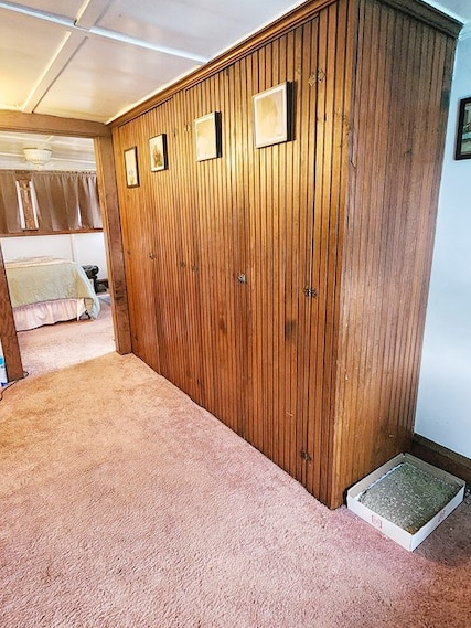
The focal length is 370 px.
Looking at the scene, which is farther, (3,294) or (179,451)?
(3,294)

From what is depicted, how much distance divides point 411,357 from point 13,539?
2.15 m

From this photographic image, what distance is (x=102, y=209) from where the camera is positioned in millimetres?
3454

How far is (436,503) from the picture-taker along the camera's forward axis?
72.0 inches

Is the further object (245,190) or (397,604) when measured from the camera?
(245,190)

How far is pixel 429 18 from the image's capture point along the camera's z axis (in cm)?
151

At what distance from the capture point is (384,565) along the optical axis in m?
1.57

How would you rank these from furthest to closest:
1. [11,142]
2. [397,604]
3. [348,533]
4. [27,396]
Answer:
[11,142], [27,396], [348,533], [397,604]

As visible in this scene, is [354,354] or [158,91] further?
[158,91]

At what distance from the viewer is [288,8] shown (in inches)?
57.6

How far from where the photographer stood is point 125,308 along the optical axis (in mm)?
3745

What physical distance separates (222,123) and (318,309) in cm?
117

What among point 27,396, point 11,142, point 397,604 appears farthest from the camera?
point 11,142

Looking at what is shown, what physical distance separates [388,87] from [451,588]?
1987mm

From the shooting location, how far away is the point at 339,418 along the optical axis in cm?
172

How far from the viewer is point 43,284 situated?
4630 mm

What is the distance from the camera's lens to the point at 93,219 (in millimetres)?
6435

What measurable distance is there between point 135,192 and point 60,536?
249 centimetres

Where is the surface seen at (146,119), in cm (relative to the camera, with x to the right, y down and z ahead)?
(-67, -146, 272)

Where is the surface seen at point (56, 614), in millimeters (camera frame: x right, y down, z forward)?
(-668, 1116, 1393)

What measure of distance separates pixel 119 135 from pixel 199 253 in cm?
158

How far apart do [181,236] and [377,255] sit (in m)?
1.41

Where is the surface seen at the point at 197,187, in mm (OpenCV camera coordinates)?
(-237, -801, 2290)
